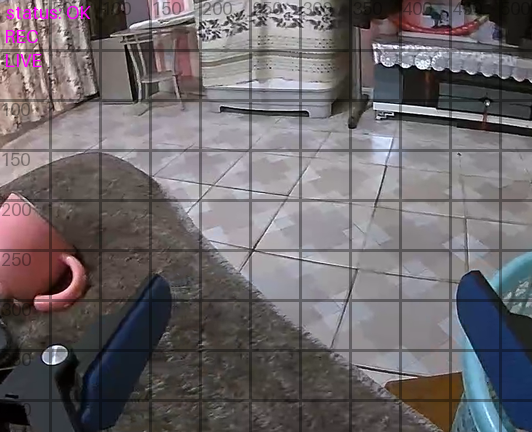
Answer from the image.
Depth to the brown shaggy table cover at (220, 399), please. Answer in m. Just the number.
0.20

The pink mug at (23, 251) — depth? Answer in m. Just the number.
0.24

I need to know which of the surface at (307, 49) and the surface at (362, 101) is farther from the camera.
surface at (362, 101)

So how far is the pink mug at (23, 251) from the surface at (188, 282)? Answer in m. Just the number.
0.13

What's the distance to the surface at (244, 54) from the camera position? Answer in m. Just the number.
1.84

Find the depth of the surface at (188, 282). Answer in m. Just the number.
0.28

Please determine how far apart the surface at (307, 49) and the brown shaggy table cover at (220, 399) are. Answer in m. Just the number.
1.80

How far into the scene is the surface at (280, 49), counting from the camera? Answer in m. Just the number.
1.77

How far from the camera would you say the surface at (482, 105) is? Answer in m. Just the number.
1.61

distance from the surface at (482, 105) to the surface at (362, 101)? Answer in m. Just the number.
0.67

